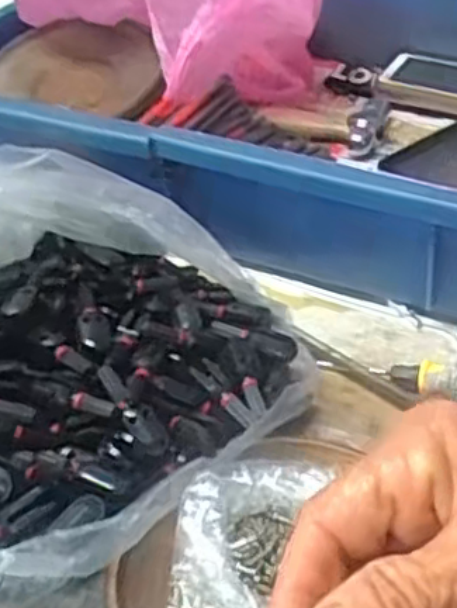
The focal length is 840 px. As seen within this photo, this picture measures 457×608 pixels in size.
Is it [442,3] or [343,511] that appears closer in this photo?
[343,511]

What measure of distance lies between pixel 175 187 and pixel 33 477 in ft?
0.572

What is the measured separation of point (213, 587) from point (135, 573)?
3.7 centimetres

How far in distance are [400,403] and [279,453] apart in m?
0.067

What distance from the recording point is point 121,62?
0.532 meters

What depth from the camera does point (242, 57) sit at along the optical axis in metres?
0.562

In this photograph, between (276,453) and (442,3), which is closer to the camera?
(276,453)

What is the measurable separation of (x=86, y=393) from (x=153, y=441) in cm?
3.4

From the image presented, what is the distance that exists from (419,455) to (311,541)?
0.035 m

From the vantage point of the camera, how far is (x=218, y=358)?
375 millimetres

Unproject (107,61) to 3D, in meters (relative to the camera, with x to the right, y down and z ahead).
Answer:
(-0.074, -0.151, 0.535)

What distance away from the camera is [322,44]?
2.098 ft

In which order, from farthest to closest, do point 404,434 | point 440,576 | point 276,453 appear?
point 276,453, point 404,434, point 440,576

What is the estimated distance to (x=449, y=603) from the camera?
0.629 ft

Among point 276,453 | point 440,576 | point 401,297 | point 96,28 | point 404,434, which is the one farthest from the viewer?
point 96,28

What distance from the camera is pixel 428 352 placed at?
0.393 metres

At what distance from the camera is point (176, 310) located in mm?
399

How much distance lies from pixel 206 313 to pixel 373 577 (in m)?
0.215

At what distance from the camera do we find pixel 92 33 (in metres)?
0.549

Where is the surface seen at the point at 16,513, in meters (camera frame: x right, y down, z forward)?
(-0.076, 0.076, 0.314)

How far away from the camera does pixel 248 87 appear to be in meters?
0.554

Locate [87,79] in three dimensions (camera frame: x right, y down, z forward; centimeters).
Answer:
(-8.5, -13.7, 52.5)

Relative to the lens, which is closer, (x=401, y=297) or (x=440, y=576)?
(x=440, y=576)
